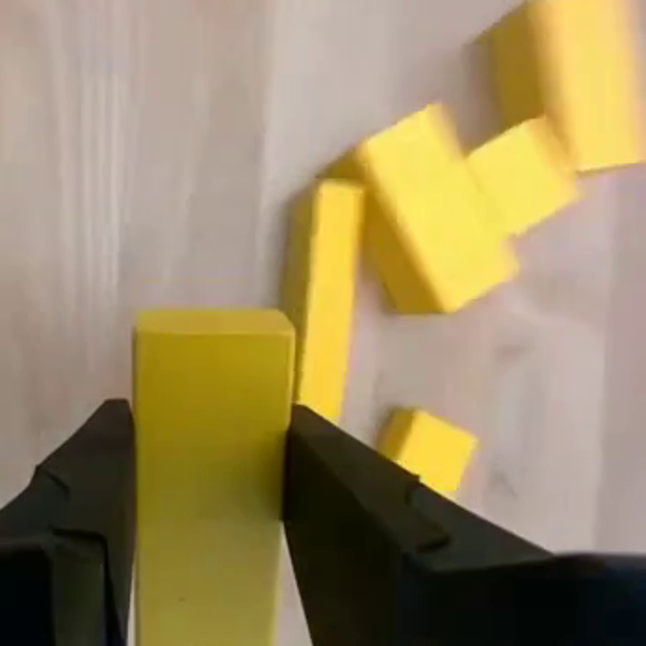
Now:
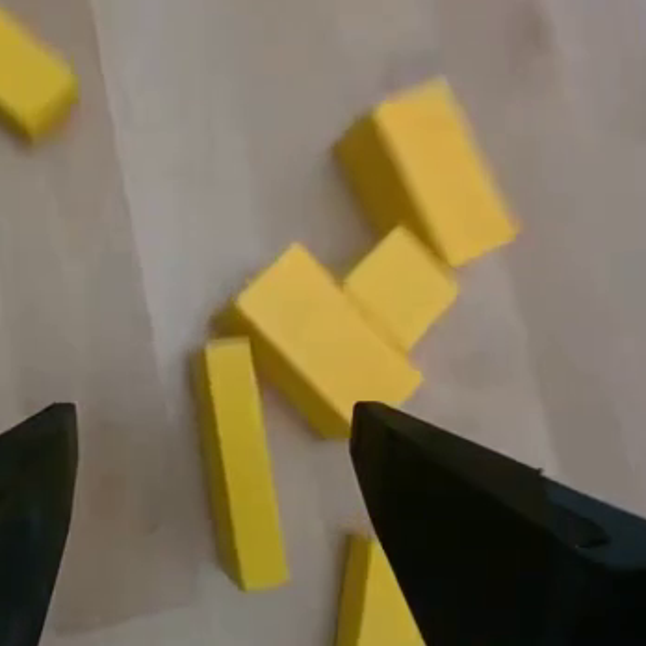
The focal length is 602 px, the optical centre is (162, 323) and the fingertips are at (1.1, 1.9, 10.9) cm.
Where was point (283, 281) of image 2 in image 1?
[411, 138]
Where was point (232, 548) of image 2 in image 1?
[297, 394]
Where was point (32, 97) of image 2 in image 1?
out of view
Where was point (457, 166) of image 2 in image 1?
[614, 68]
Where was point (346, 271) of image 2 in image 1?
[473, 147]
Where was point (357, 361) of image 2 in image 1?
[461, 235]
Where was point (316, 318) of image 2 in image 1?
[434, 183]
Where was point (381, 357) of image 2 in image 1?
[485, 238]
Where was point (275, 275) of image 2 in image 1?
[405, 130]
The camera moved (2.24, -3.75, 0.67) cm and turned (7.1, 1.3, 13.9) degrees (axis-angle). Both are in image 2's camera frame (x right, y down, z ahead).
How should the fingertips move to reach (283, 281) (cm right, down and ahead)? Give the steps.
Same point in image 1: (411, 138)
Lens distortion: small
Corrected for the turn = (411, 138) rotated by (-7.1, -1.3, -13.9) degrees = (346, 168)
Shift in y = 168 - 281 = -113 px
Pixels from centre = 168 - 323 = -155 px
Depth = (focal length * move down - pixels from centre * move ahead) / shift = (602 * (-3.75) - (-155) * 0.67) / (-113) = (-2257.5 - (-103.85)) / (-113) = -2153.65 / (-113) = 19.1 cm
Right of the camera = (x - centre x) * depth / focal length = (283 - 162) * 19.1 / 602 = 3.8 cm
Down from the camera = (y - centre y) * depth / focal length = (281 - 323) * 19.1 / 602 = -1.3 cm
From the fingertips = (right, down, depth) - fingertips = (3.8, -1.3, 19.1) - (1.1, 1.9, 10.9) = (2.7, -3.2, 8.2) cm
Between the fingers? no
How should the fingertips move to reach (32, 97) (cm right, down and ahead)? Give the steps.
Same point in image 1: out of view, so can't triangulate
Estimated depth ~ 19.9 cm
Right of the camera = (x - centre x) * depth / focal length = (32 - 162) * 19.9 / 602 = -4.3 cm
Down from the camera = (y - centre y) * depth / focal length = (97 - 323) * 19.9 / 602 = -7.5 cm
From the fingertips = (right, down, depth) - fingertips = (-4.3, -7.5, 19.9) - (1.1, 1.9, 10.9) = (-5.4, -9.4, 9.0) cm
Between the fingers? no
